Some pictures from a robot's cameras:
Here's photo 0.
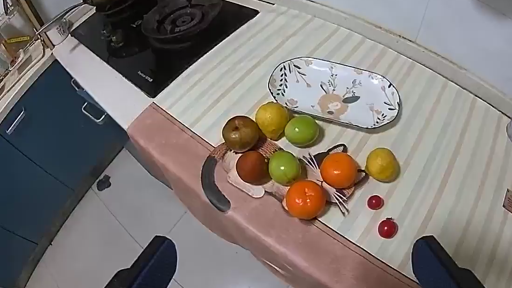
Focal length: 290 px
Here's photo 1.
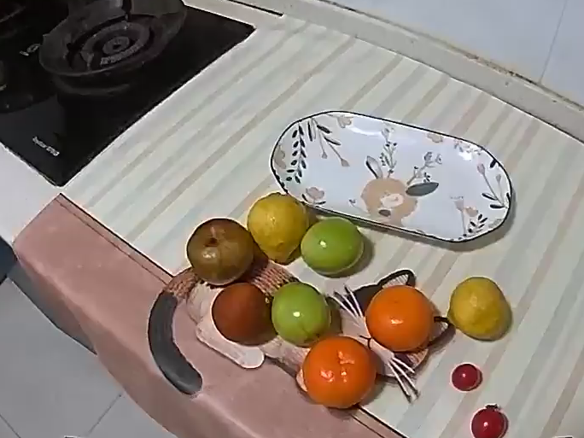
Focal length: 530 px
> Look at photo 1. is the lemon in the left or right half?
Right
